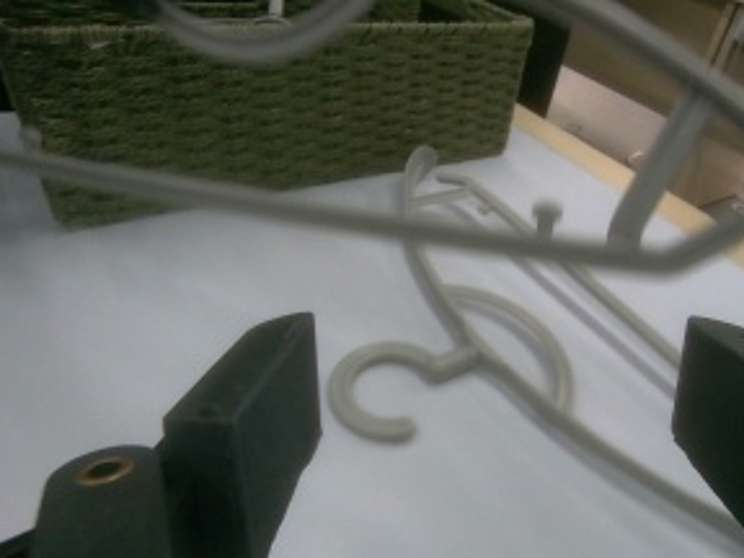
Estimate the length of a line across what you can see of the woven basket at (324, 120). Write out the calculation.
Physical size: about 37.2 cm
Edges: (11, 94), (515, 94)
Apparent size = 515 - 11 = 504 px
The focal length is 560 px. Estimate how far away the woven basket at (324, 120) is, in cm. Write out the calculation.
Depth = focal length * physical size / apparent size = 560 * 37.2 / 504 = 41.3 cm
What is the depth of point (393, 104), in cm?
44.7
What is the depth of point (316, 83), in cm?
40.1
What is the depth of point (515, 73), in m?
0.499
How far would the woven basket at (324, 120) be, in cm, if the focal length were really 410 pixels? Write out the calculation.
Depth = focal length * physical size / apparent size = 410 * 37.2 / 504 = 30.3 cm
